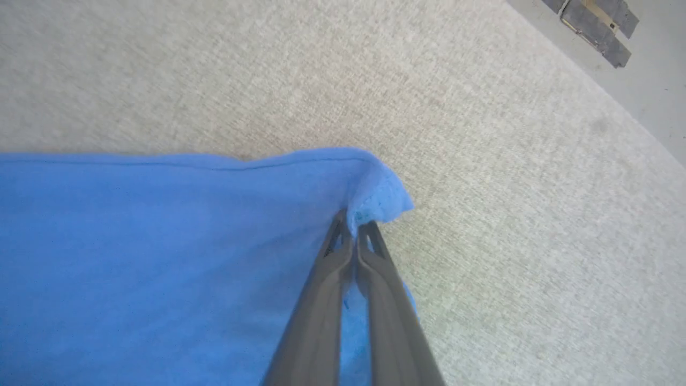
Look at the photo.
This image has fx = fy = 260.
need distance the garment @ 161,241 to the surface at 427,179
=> 4.4in
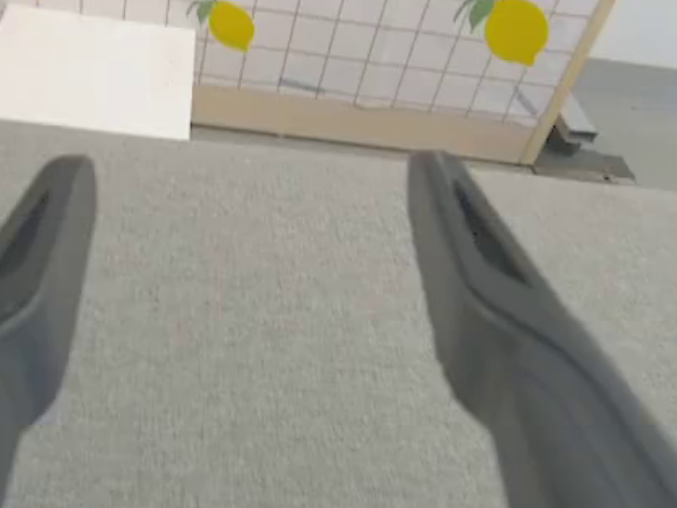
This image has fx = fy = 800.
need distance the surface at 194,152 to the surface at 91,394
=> 6.7in
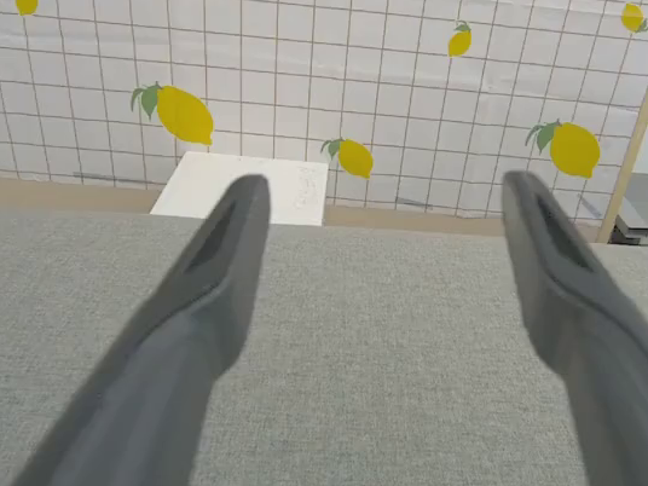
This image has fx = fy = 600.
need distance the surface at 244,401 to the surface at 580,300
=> 8.6in
